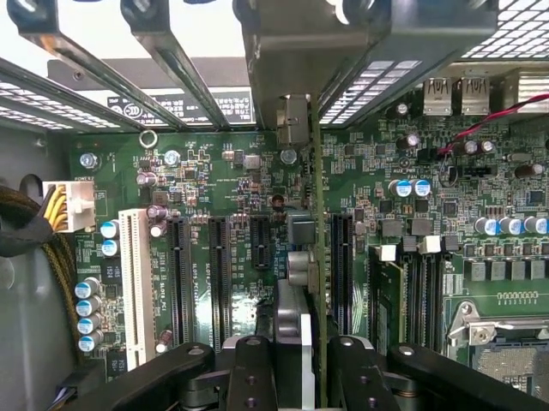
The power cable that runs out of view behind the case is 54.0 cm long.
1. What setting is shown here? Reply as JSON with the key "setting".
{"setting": "inside an open computer case"}
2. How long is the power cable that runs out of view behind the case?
The power cable is 54.0 cm long.
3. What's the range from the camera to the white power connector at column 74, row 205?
approx. 6 inches
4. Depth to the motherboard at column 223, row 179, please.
approx. 7 inches
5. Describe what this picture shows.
A black gripper reaches into an open metal computer case, in front of a green circuit board with slots, capacitors and connectors.
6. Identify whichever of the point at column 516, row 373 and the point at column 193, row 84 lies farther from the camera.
the point at column 516, row 373
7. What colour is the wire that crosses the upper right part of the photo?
Dark red
